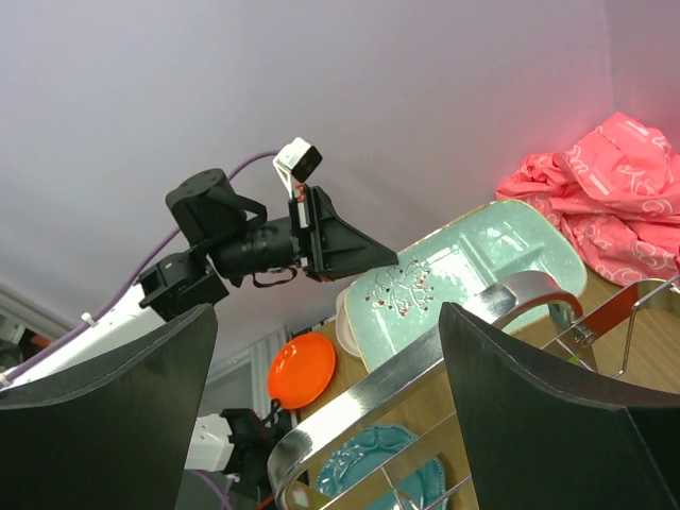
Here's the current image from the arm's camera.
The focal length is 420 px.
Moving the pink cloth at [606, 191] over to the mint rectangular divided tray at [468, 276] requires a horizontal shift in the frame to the left.
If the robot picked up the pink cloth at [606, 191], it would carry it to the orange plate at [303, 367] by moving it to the left in the frame.
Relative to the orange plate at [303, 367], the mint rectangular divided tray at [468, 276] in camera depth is closer.
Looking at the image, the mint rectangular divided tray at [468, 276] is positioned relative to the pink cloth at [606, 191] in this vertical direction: down.
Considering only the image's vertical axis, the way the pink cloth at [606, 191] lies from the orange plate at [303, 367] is up.
